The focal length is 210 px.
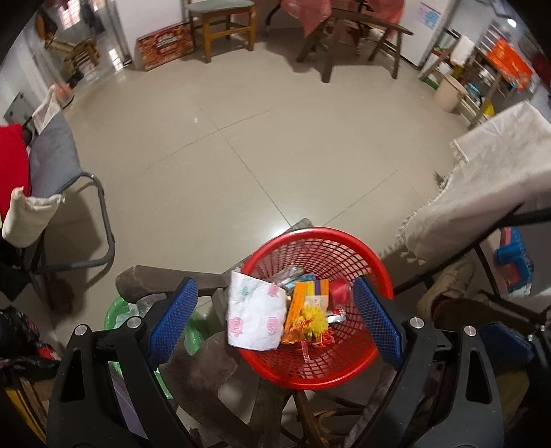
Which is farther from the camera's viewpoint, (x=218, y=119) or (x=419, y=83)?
(x=419, y=83)

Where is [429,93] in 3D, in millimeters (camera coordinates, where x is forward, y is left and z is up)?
(1290, -1417, 1178)

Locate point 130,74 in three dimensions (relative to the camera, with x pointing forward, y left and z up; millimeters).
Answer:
(1083, 1167, 1184)

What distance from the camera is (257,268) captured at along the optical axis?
0.269 metres

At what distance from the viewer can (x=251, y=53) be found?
1.178m

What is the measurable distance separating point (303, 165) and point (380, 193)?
35.1cm

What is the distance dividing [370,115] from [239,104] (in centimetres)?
71.8

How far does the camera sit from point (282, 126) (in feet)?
2.979

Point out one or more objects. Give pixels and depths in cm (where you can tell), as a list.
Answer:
- orange packet (297, 303): 30.5 cm
- green plastic basin (116, 310)
- red mesh basket (344, 241)
- white fringed cloth (482, 182)
- wooden chair (224, 24)
- yellow pompom (313, 320): 28.2 cm

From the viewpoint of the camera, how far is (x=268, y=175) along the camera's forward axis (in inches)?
31.81

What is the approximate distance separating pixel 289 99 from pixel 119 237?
104.1 cm

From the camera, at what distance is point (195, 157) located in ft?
2.677

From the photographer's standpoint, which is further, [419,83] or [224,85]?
[419,83]

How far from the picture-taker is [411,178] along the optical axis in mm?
876

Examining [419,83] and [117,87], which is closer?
[117,87]

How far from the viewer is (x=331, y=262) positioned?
1.073 ft

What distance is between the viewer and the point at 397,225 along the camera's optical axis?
0.779 metres

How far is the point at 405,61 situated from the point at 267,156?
2.233 meters
